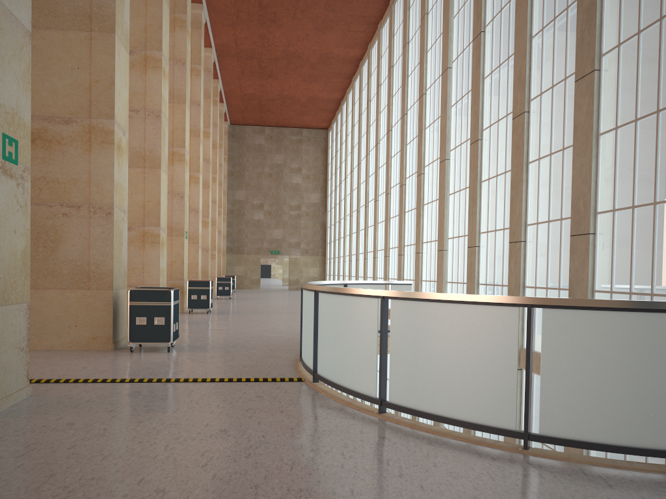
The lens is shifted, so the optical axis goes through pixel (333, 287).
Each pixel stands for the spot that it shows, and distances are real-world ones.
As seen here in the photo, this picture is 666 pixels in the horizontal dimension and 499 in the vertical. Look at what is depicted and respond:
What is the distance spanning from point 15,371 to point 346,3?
99.8 feet

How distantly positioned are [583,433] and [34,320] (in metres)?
12.4

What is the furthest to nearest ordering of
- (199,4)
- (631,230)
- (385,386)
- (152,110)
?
(199,4)
(152,110)
(631,230)
(385,386)

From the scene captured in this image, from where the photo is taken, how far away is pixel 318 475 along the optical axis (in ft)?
18.6

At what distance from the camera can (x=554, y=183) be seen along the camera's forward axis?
1424 centimetres

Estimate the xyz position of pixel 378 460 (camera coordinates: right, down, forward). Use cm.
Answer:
(48, 186, 617)

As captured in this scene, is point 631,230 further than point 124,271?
No

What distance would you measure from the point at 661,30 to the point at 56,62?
42.7 ft

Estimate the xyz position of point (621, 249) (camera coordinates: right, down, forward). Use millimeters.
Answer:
(5790, -751, 11553)

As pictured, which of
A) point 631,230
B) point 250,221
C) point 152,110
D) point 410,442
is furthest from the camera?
point 250,221

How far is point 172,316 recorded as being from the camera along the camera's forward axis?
45.2 ft

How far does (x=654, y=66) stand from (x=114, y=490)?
37.1ft

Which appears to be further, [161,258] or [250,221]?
[250,221]

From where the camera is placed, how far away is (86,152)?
547 inches

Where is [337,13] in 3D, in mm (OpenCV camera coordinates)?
(289, -16220, 34052)

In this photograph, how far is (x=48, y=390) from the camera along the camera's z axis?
9.37 meters

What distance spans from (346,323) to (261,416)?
1994 millimetres

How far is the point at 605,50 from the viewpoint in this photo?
40.0ft

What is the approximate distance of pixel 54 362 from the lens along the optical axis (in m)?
12.1

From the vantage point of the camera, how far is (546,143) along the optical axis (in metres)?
14.7

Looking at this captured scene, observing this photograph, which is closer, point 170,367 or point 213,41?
point 170,367

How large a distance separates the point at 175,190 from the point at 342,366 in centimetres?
2019

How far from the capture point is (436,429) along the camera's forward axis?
24.0 ft
